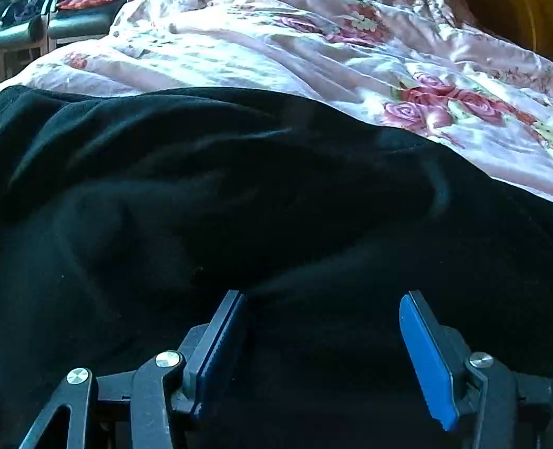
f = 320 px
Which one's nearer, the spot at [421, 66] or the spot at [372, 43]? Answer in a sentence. Of the spot at [421, 66] and the spot at [372, 43], the shallower in depth is the spot at [421, 66].
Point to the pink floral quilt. [383, 64]
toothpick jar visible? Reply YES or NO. NO
